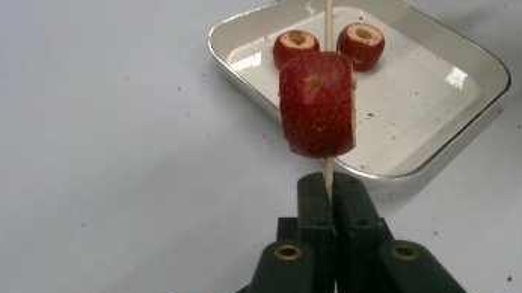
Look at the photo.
Point to a cored red fruit. (Use unknown if it's out of view.) Answer: 317,104
